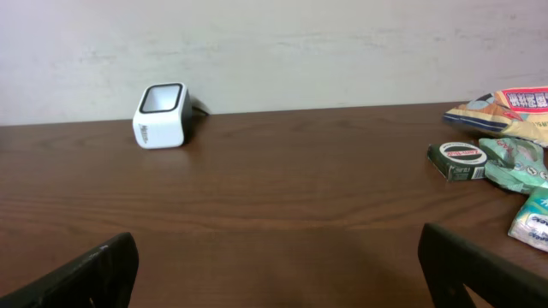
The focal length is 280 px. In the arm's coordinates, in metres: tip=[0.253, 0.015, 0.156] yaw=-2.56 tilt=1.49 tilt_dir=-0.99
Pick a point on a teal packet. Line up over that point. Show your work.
Teal packet: at (529, 223)
Spot straight below the gripper: below the picture
Gap right in the picture ≈ 0.247 m
Gap up in the picture ≈ 0.141 m
Picture right, in the arm's axes = (cos(yaw), sin(yaw)) = (cos(-2.56), sin(-2.56)) = (-0.836, -0.549)
Picture up, in the arm's axes = (-sin(yaw), cos(yaw)) = (0.549, -0.836)
Move = gap right × picture right + gap up × picture up = 0.247 × (-0.836, -0.549) + 0.141 × (0.549, -0.836) = (-0.129, -0.253) m
New position = tip + move = (0.253, 0.015) + (-0.129, -0.253) = (0.124, -0.238) m
Length of the move = √((-0.129)² + (-0.253)²) = 0.284 m
Lined up before moving (within 0.02 m)? 0.284 ≥ 0.02, so no
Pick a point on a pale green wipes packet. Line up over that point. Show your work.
Pale green wipes packet: at (516, 170)
Spot straight below the gripper: below the picture
Gap right in the picture ≈ 0.289 m
Gap up in the picture ≈ 0.218 m
Picture right, in the arm's axes = (cos(yaw), sin(yaw)) = (cos(-2.56), sin(-2.56)) = (-0.836, -0.549)
Picture up, in the arm's axes = (-sin(yaw), cos(yaw)) = (0.549, -0.836)
Move = gap right × picture right + gap up × picture up = 0.289 × (-0.836, -0.549) + 0.218 × (0.549, -0.836) = (-0.122, -0.341) m
New position = tip + move = (0.253, 0.015) + (-0.122, -0.341) = (0.131, -0.326) m
Length of the move = √((-0.122)² + (-0.341)²) = 0.362 m
Lined up before moving (within 0.02 m)? 0.362 ≥ 0.02, so no
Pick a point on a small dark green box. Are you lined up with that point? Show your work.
Small dark green box: at (459, 158)
Spot straight below the gripper: below the picture
Gap right in the picture ≈ 0.244 m
Gap up in the picture ≈ 0.258 m
Picture right, in the arm's axes = (cos(yaw), sin(yaw)) = (cos(-2.56), sin(-2.56)) = (-0.836, -0.549)
Picture up, in the arm's axes = (-sin(yaw), cos(yaw)) = (0.549, -0.836)
Move = gap right × picture right + gap up × picture up = 0.244 × (-0.836, -0.549) + 0.258 × (0.549, -0.836) = (-0.062, -0.350) m
New position = tip + move = (0.253, 0.015) + (-0.062, -0.350) = (0.191, -0.335) m
Length of the move = √((-0.062)² + (-0.350)²) = 0.355 m
Lined up (within 0.02 m)? 0.355 ≥ 0.02, so no
